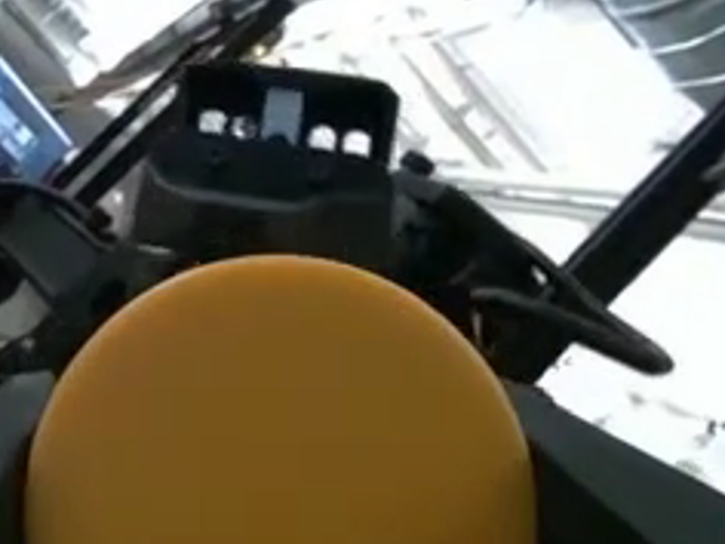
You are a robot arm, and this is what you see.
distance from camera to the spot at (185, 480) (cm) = 8.3
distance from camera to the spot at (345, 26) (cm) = 454.5
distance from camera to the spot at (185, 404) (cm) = 8.4
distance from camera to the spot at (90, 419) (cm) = 8.2
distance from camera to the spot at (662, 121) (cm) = 356.6
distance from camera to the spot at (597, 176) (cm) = 407.6
